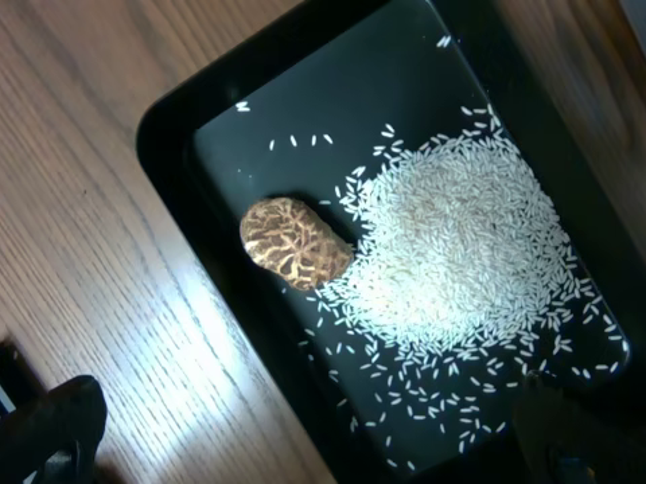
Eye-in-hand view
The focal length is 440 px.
- How far does the spot at x=292, y=188 lie from the point of view of this shot?
- about 0.256 m
- Is the spot at x=425, y=300 in excess of 0.4 m from the lens? Yes or no?
- no
- How far away from the viewer does the spot at x=62, y=153 sit?
- about 0.268 m
- What's the depth to the spot at x=440, y=430?
- about 0.266 m
